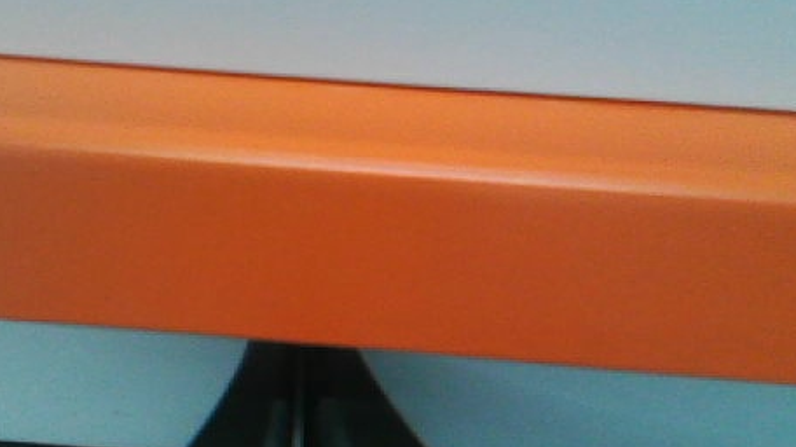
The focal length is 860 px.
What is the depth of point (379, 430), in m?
0.090
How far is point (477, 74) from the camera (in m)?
0.092
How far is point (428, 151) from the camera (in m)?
0.080
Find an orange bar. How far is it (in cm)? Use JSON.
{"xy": [535, 229], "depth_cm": 7.8}
